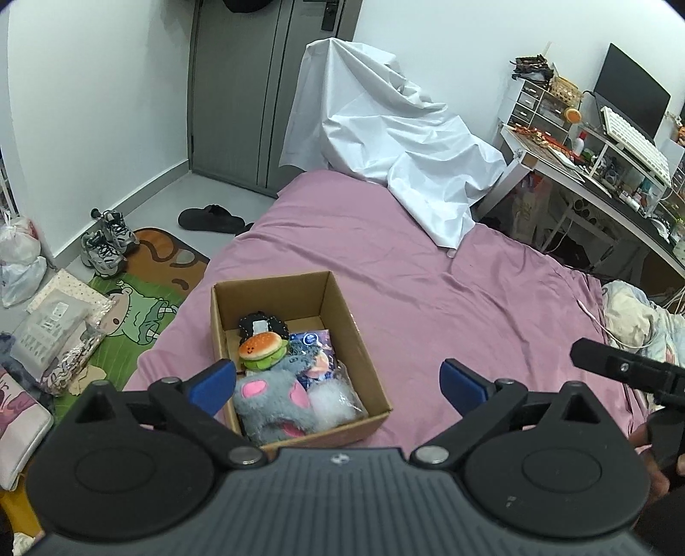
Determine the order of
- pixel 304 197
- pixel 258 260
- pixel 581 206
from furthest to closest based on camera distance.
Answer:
pixel 581 206, pixel 304 197, pixel 258 260

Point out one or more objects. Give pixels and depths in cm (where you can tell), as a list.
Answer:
- burger plush [262,349]: 34.8 cm
- open cardboard box [342,313]: 37.9 cm
- white sheet [398,141]: 85.5 cm
- crumpled blanket [642,317]
- blue packet [315,343]: 39.4 cm
- black plush [259,324]: 39.9 cm

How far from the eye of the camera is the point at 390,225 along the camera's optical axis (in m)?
0.67

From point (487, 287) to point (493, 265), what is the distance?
0.08 m

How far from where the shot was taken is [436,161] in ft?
2.67

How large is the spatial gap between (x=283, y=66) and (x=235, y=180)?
2.103 feet

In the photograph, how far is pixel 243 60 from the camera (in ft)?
3.61

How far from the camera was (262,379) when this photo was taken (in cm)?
29.9

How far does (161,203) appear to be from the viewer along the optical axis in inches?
51.20

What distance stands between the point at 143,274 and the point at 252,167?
2.425 ft

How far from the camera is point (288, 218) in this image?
0.61m

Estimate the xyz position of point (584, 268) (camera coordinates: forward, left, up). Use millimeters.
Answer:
(1033, -993, 47)

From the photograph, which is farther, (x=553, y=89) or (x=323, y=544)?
(x=553, y=89)

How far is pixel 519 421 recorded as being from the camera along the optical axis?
7.8 centimetres

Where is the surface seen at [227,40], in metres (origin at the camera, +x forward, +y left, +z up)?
(1.045, 0.498, 1.048)

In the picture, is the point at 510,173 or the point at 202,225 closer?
the point at 510,173

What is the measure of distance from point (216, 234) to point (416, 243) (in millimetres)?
886

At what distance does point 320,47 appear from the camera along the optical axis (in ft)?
2.25
